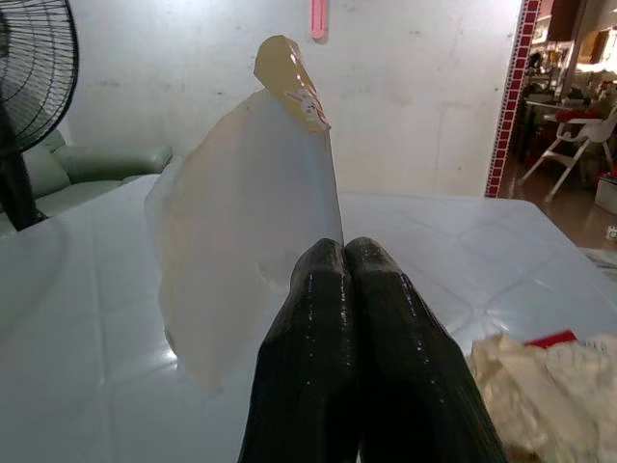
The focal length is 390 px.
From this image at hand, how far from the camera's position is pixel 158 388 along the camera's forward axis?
0.924 feet

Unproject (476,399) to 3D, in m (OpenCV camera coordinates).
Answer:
(0.026, 0.027, 0.060)

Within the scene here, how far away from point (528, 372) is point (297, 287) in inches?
9.38

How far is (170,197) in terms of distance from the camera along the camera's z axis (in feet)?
0.56

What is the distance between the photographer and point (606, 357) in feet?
0.86

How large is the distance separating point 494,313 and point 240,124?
343 millimetres

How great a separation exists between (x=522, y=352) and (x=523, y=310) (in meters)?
0.15

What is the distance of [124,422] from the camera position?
0.832 ft

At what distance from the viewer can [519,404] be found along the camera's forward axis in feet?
0.81

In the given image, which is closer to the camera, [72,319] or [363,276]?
[363,276]

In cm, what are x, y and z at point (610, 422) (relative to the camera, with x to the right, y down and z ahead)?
(16.4, 10.5, 21.0)

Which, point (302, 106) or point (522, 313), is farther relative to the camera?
point (522, 313)

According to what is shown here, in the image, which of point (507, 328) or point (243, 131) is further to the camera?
point (507, 328)

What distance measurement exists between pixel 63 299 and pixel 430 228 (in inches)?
19.01

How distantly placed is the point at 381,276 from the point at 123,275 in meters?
0.42

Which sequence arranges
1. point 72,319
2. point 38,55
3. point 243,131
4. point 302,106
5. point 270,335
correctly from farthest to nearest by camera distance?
point 38,55 → point 72,319 → point 243,131 → point 302,106 → point 270,335

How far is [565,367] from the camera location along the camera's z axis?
0.25 meters

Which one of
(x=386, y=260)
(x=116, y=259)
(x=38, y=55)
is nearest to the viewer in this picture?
(x=386, y=260)

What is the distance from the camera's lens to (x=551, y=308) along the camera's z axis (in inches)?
15.57

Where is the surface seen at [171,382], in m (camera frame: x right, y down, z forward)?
(-0.099, 0.114, 0.287)

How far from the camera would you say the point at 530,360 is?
24.9 centimetres

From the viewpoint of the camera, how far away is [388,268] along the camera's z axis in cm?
7.9

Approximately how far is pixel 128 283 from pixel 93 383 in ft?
0.49
